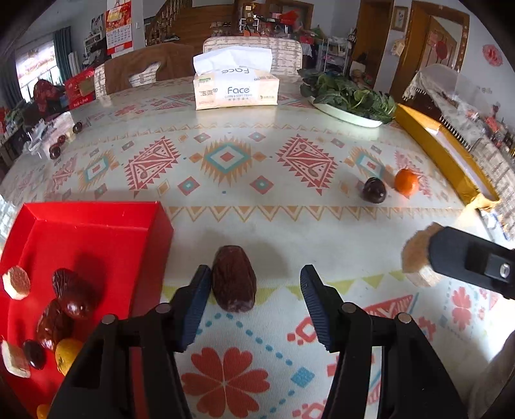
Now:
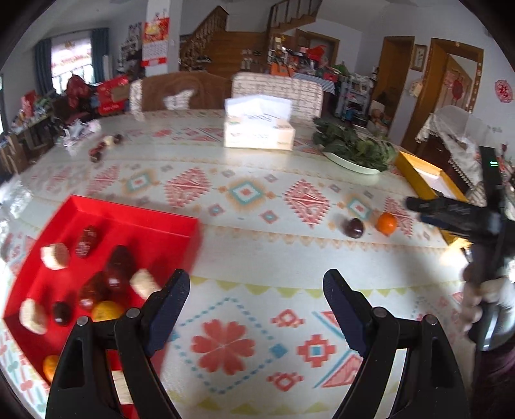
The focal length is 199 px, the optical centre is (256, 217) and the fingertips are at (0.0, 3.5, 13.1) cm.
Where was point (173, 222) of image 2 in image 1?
[132, 212]
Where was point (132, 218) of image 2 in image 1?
[86, 217]
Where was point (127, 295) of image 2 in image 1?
[89, 323]
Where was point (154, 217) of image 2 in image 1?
[109, 210]
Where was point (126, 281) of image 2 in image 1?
[87, 305]
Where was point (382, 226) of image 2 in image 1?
[402, 186]
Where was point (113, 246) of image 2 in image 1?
[69, 257]
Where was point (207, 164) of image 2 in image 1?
[175, 131]
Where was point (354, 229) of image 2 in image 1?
[376, 190]
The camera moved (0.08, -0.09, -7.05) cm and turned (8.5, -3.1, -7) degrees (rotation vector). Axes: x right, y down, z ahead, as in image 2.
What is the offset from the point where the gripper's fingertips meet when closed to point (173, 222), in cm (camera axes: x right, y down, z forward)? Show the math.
In image 1: (132, 212)
Lens distortion: too large to triangulate
Depth ~ 20.4 cm
Right of the camera ~ -9.1 cm
Down from the camera ~ 0.5 cm
From the fingertips = (right, down, depth) - fingertips = (-9.1, 0.5, 20.4) - (0.0, 3.5, 13.1) = (-9.1, -3.0, 7.3) cm
Is that point where the fingertips would close? no
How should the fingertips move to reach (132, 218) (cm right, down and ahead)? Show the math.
In image 1: (86, 217)
Lens distortion: too large to triangulate
Depth ~ 21.1 cm
Right of the camera ~ -15.5 cm
Down from the camera ~ 0.2 cm
From the fingertips = (right, down, depth) - fingertips = (-15.5, 0.2, 21.1) - (0.0, 3.5, 13.1) = (-15.5, -3.3, 8.0) cm
Is that point where the fingertips would close? no
